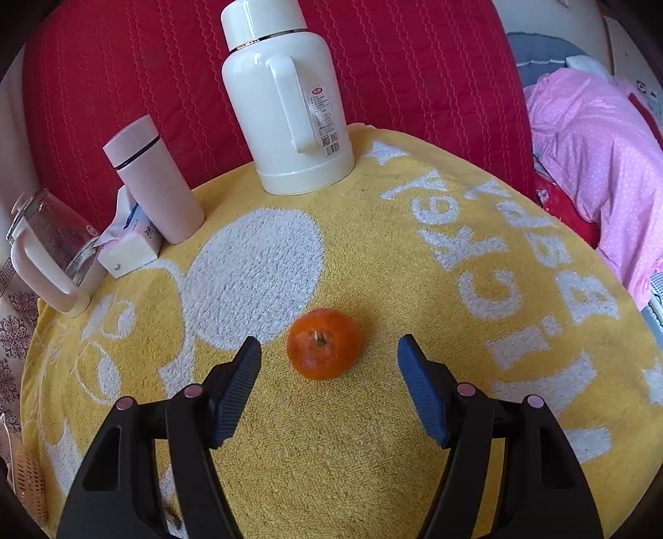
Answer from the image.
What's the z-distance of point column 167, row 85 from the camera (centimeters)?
Approximately 41.9 centimeters.
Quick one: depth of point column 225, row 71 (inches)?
Approximately 7.7 inches.
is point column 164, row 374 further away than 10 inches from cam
No.
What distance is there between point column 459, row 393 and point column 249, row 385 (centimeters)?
Approximately 8.0 centimeters.
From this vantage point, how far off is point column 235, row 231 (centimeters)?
Approximately 24.7 centimeters.
